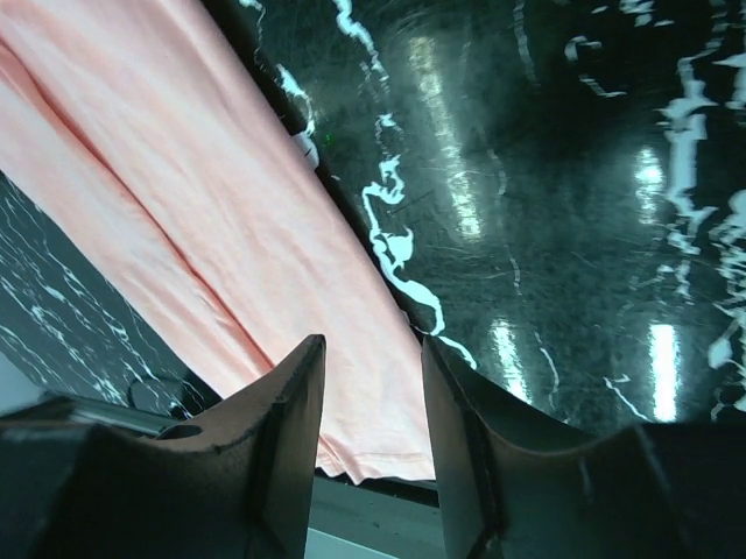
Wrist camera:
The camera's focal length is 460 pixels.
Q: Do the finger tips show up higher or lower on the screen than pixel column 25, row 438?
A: higher
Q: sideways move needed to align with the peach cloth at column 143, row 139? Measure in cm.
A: 12.1 left
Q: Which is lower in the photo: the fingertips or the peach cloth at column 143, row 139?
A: the fingertips
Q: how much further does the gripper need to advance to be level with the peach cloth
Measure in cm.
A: 13.1
